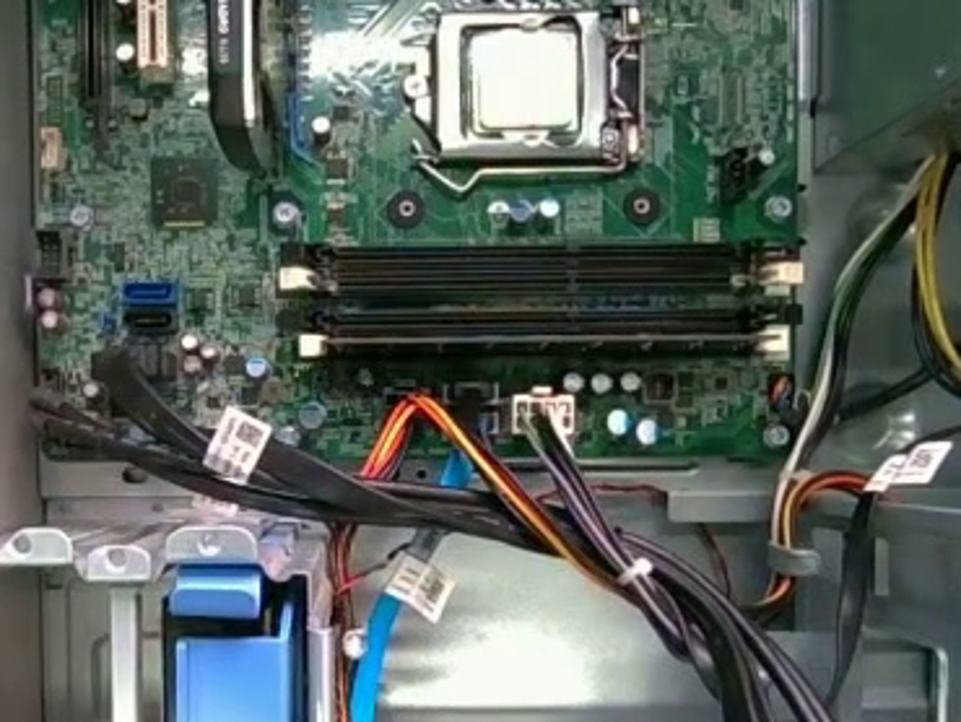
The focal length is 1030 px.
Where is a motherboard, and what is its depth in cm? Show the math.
Position in the image: (393, 133)
Edge pixels: (40, 164), (796, 164)
Size in the image = 796 - 40 = 756 px
Real size: about 24.1 cm
Distance = focal length * real size / size in the image = 1030 * 24.1 / 756 = 32.8 cm
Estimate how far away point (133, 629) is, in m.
0.198
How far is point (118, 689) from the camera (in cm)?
20.0
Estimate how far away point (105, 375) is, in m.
0.288
